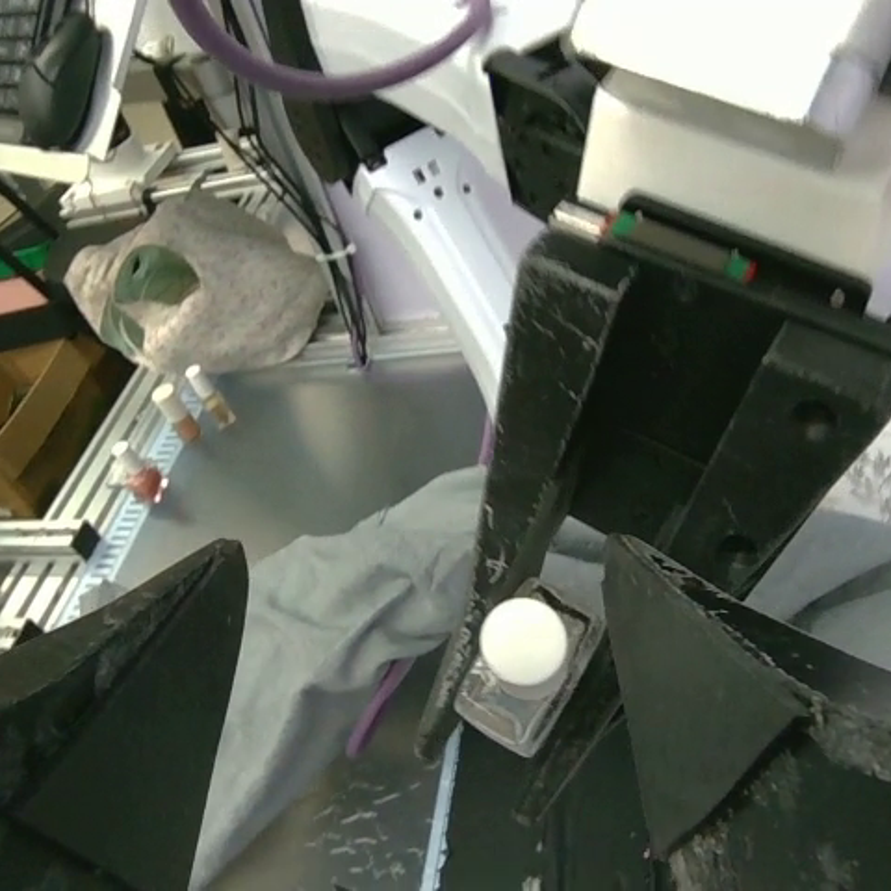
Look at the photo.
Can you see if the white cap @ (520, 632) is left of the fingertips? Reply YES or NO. NO
